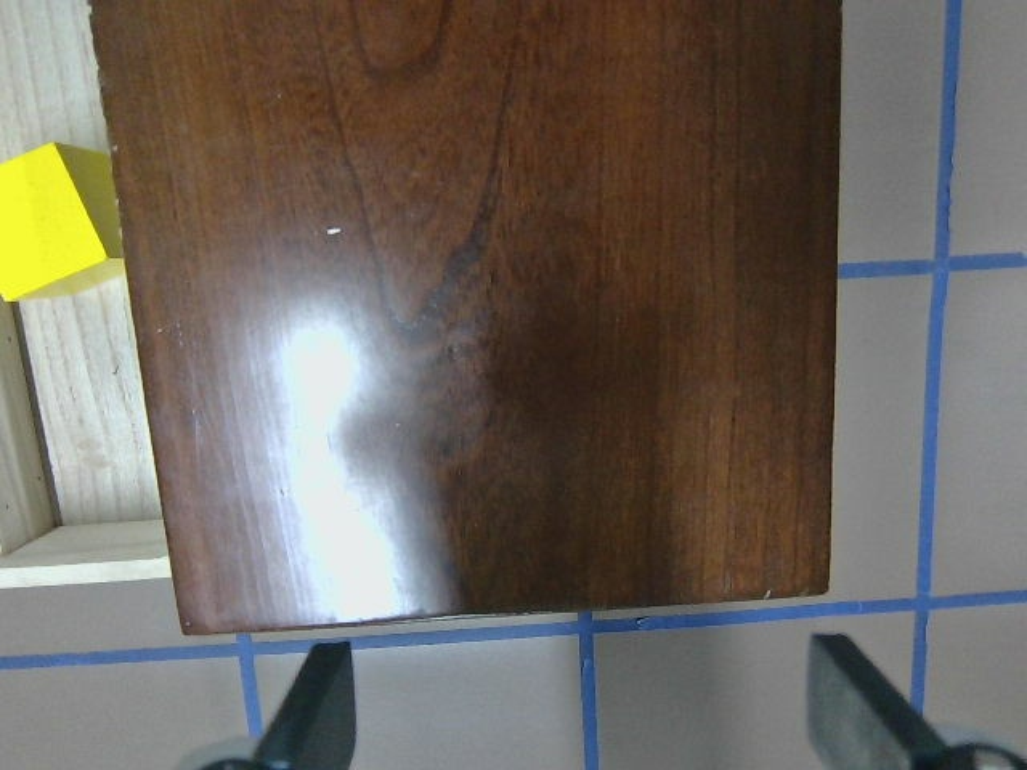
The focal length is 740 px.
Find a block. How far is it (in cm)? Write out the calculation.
Pixel: (58, 201)
Edge pixels: (50, 143), (62, 292)
Size in the image = √((62 − 50)² + (292 − 143)²) = 149 px
Real size ≈ 6.3 cm
Distance = focal length × real size / size in the image = 740 × 6.3 / 149 = 31.3 cm
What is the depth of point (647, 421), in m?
0.282
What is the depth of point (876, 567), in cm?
52.3
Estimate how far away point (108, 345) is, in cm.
36.0
